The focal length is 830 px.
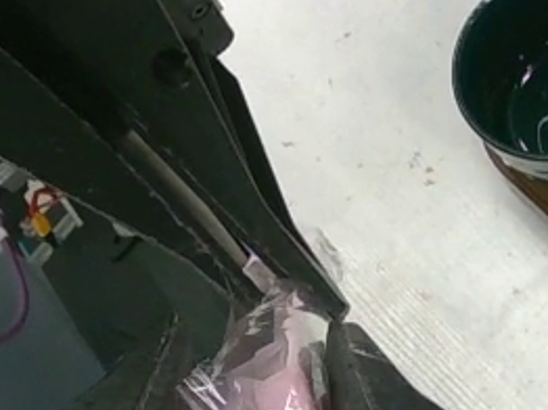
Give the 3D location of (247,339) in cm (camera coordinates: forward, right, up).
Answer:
(14.1, -0.4, -2.3)

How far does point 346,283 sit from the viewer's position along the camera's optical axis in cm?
50.3

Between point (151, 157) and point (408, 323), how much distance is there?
0.325 meters

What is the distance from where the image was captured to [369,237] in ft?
1.640

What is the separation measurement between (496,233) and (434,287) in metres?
0.047

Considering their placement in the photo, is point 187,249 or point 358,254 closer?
point 187,249

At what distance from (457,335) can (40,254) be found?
0.325 meters

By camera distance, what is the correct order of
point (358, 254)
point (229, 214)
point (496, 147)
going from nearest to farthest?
point (229, 214)
point (496, 147)
point (358, 254)

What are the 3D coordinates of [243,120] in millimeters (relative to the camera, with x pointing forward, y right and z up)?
(230, -8, 23)

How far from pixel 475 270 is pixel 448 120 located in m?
0.091

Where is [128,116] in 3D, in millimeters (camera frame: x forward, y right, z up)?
(175, -31, 19)

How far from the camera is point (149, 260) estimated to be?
0.574 metres

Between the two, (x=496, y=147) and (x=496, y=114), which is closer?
(x=496, y=147)

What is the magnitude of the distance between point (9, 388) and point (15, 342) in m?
0.035

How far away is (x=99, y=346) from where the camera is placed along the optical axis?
584mm

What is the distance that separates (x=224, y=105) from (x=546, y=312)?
0.285 metres

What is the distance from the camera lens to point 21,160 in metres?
0.168

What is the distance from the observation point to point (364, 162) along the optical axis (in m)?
0.510

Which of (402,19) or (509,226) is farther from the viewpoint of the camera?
(402,19)

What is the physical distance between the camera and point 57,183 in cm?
17.4

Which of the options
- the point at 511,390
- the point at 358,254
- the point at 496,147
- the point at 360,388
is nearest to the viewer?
the point at 360,388

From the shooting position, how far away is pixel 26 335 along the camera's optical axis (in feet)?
2.048

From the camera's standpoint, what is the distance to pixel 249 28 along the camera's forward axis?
56.9 centimetres
